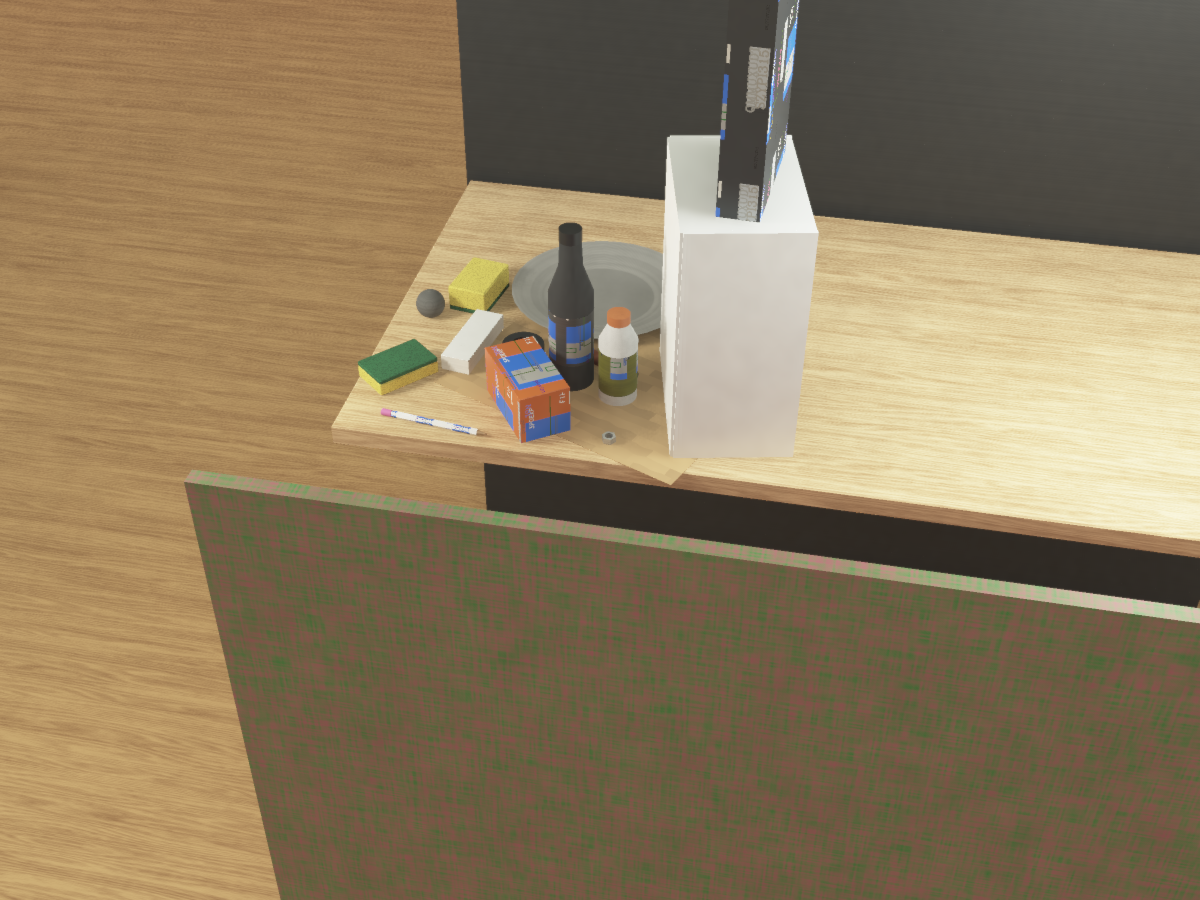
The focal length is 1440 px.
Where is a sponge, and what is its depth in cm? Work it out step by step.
Pixel: (479, 285)
Edge pixels: (453, 281), (504, 291)
Apparent size = √((504 − 453)² + (291 − 281)²) = 52 px
Real size ≈ 7.6 cm
Distance from the camera = focal length × real size ÷ apparent size = 1440 × 7.6 ÷ 52 = 210.5 cm
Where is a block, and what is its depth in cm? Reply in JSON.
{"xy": [472, 341], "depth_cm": 196.6}
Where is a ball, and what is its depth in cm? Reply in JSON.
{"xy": [430, 303], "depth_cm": 202.5}
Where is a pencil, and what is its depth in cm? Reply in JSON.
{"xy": [431, 422], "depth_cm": 185.2}
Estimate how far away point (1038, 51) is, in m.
2.07
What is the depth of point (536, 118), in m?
2.29
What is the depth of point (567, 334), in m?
1.86
